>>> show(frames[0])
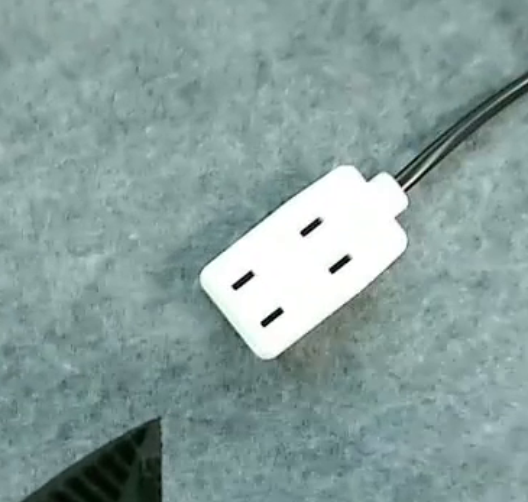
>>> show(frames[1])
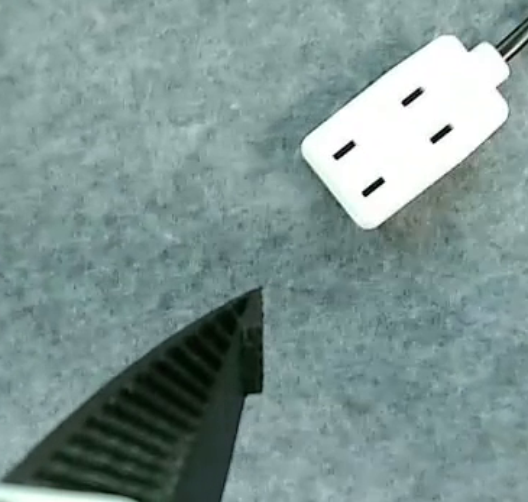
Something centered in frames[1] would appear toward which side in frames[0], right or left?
Left.
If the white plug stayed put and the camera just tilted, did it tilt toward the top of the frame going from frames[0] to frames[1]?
No.
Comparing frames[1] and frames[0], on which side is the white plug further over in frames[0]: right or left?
Left.
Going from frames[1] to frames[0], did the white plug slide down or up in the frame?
Down.
